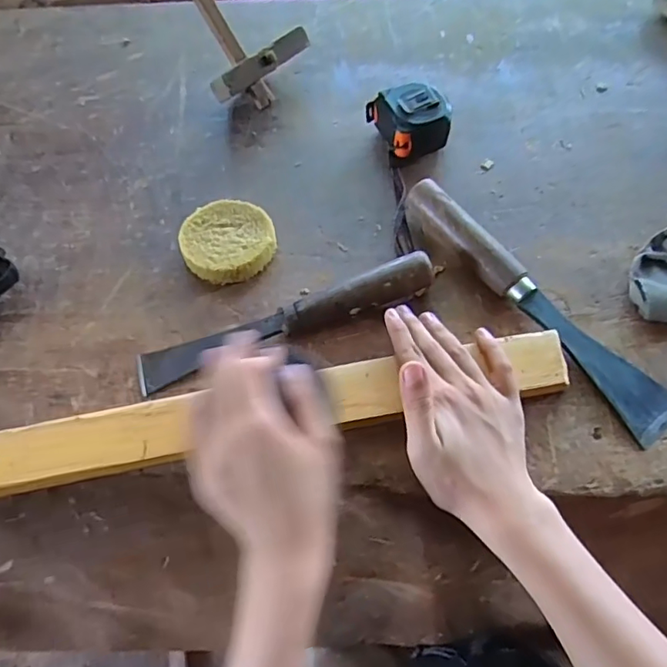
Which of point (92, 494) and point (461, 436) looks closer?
point (461, 436)

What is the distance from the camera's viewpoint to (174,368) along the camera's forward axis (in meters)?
0.42

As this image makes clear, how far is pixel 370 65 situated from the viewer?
0.57 m

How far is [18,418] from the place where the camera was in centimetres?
40.3

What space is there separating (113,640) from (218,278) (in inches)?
12.54

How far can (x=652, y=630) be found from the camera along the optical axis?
0.31m

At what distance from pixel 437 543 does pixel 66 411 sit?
292 mm

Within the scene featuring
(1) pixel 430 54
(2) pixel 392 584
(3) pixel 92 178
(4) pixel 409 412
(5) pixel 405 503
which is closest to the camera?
(4) pixel 409 412

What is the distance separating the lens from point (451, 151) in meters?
0.51

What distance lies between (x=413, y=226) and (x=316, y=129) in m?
0.15

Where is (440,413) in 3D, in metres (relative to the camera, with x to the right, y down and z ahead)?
(0.068, 0.050, 0.340)

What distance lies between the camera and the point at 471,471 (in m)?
0.33

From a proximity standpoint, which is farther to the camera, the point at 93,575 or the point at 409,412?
the point at 93,575

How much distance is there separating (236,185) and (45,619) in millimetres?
400

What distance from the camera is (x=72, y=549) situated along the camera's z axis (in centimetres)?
40.1

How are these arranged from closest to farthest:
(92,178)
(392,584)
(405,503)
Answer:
(405,503), (392,584), (92,178)

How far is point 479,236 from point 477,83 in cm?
21.4

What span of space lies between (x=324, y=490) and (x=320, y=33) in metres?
0.49

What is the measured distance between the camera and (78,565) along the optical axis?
410mm

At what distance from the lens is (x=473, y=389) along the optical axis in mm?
357

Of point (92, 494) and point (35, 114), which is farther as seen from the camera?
point (35, 114)

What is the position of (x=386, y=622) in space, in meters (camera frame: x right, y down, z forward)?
(0.044, 0.241, 0.451)

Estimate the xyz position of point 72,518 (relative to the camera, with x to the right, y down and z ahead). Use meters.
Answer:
(-0.188, 0.133, 0.388)
